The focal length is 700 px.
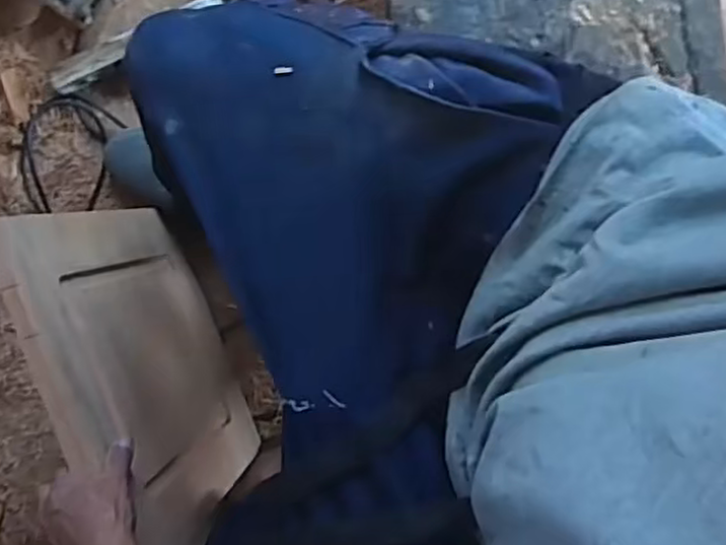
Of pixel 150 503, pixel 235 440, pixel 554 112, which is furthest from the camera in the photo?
pixel 235 440

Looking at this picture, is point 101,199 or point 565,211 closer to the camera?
point 565,211

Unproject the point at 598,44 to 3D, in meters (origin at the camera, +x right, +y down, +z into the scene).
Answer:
(0.186, -0.182, 0.564)

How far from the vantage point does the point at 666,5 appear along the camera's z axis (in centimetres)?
56.0

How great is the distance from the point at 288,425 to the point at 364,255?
5.70 inches

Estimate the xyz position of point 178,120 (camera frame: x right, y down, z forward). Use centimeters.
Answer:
(-13.3, -11.0, 49.3)

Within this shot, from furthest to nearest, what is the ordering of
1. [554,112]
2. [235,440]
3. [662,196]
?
[235,440] > [554,112] > [662,196]

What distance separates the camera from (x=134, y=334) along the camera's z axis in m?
0.823

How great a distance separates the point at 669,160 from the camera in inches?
15.93

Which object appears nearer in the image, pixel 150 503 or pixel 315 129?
pixel 315 129

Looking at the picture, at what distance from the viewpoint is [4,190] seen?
1020 mm

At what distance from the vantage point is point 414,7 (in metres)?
0.554

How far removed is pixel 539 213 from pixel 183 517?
1.808 feet

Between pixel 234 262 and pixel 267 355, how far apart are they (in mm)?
73

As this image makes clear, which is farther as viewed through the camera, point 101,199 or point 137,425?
point 101,199

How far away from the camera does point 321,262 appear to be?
47.6cm

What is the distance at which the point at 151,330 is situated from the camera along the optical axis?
864mm

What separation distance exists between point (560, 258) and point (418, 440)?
168mm

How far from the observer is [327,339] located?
48.8cm

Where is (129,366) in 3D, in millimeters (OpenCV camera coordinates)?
(-270, 108, 788)

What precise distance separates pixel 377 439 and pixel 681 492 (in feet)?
0.978

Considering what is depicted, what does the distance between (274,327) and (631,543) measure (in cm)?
32.4

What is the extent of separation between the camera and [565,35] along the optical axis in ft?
1.842
